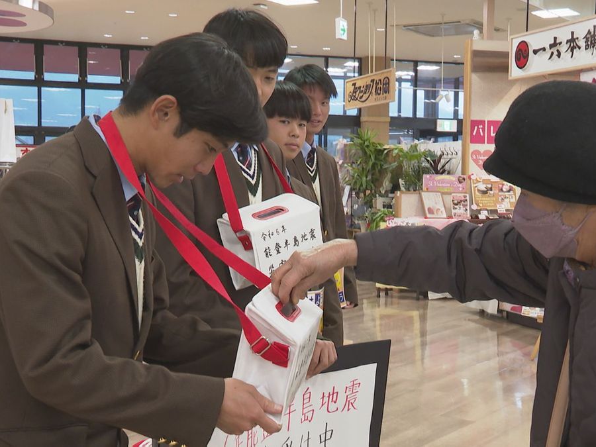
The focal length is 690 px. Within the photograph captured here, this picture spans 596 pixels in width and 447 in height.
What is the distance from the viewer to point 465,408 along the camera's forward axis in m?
4.22

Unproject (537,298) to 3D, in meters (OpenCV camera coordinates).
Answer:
(0.48, 0.15, 1.39)

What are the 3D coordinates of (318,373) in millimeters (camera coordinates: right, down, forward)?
(48, 340, 1577)

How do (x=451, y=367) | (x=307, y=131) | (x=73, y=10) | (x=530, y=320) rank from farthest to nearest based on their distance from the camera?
1. (x=73, y=10)
2. (x=530, y=320)
3. (x=451, y=367)
4. (x=307, y=131)

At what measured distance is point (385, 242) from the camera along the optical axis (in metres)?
1.43

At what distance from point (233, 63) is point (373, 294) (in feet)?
23.2

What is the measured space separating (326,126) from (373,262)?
1530cm

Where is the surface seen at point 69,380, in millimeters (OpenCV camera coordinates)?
(-354, 243, 1084)

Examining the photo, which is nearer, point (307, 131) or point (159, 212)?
point (159, 212)

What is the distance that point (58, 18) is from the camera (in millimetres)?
12274

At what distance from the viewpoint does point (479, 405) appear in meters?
4.28

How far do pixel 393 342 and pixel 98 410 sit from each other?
188 inches

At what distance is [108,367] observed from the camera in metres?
1.12

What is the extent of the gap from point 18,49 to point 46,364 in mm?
15086

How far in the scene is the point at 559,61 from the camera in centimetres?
495

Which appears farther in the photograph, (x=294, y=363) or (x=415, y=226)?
(x=415, y=226)

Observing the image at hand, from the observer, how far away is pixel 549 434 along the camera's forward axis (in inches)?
45.2

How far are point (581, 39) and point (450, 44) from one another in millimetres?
10438

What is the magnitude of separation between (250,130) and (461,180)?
6405mm

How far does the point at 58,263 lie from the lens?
1.08 m

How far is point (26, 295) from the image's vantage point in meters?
1.07

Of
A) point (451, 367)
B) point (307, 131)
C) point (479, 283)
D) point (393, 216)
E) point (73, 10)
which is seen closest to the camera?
point (479, 283)

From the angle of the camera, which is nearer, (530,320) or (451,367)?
(451,367)
